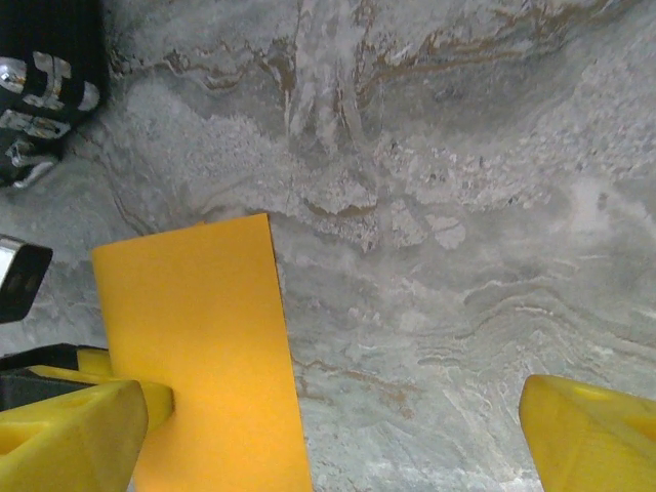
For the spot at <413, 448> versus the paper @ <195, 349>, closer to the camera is the spot at <413, 448>.
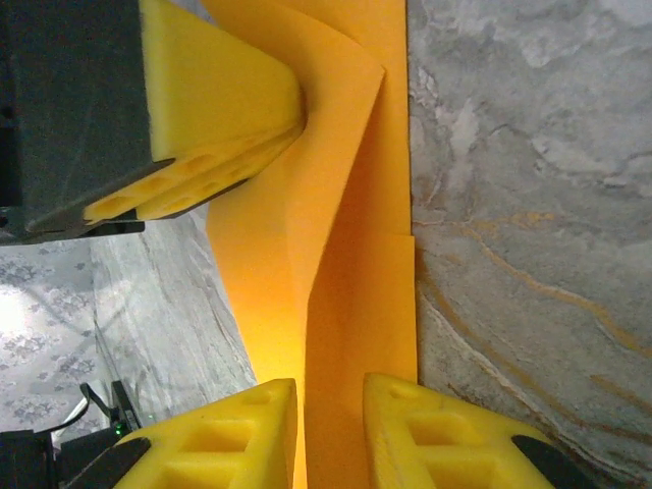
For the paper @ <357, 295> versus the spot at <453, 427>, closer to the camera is the spot at <453, 427>.
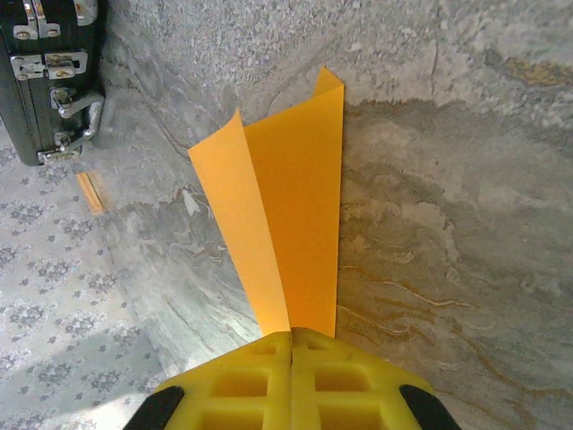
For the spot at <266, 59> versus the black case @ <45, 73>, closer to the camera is the spot at <266, 59>.
